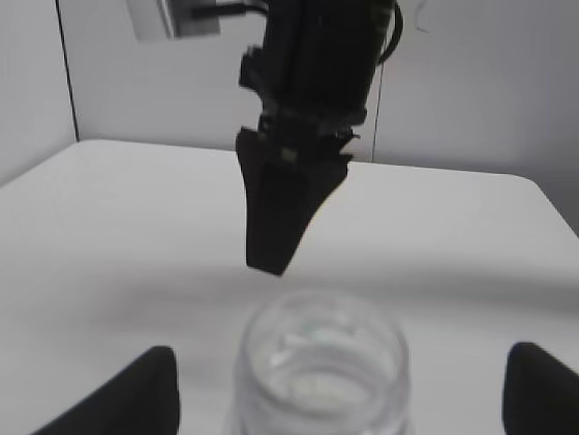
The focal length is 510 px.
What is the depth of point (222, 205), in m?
0.53
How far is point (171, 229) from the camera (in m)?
0.47
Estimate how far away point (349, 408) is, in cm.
29.5
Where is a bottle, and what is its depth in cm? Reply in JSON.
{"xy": [321, 416], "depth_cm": 28.7}
